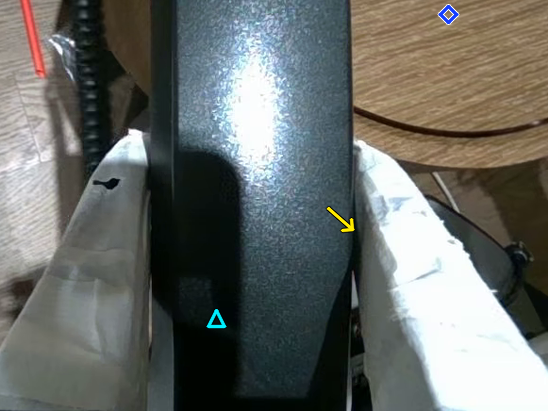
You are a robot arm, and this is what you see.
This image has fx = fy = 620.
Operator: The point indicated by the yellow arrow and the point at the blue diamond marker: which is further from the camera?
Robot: The point at the blue diamond marker
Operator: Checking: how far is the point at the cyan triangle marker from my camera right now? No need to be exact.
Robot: 91 mm
